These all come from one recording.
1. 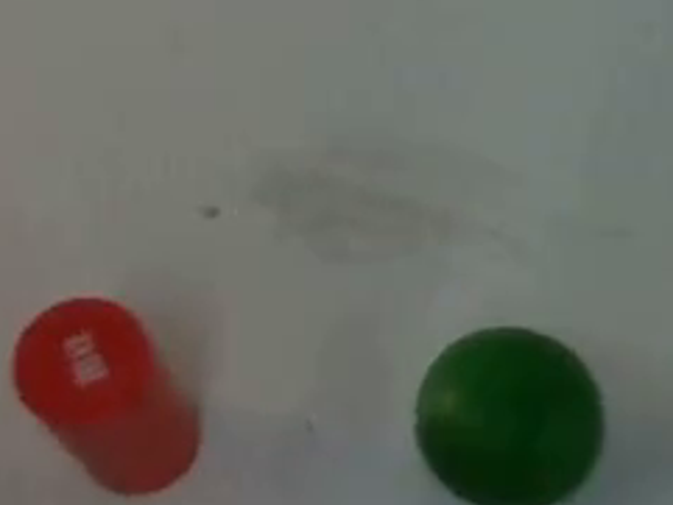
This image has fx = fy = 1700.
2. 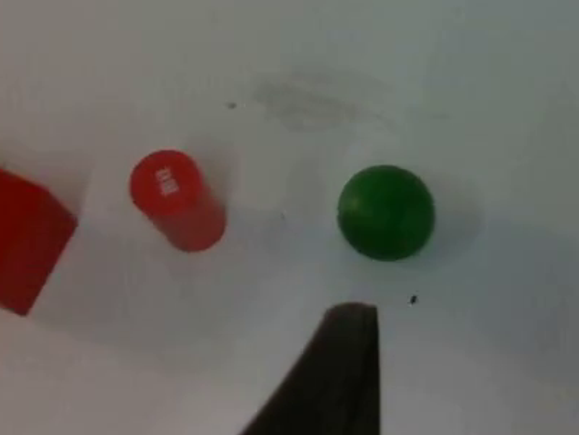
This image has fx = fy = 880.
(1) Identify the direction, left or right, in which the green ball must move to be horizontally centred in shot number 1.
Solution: left
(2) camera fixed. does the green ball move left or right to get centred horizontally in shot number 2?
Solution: left
